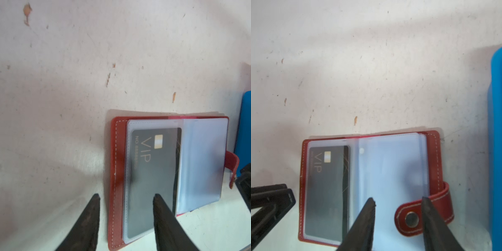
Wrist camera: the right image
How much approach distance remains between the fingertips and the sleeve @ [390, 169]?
Approx. 3.9 cm.

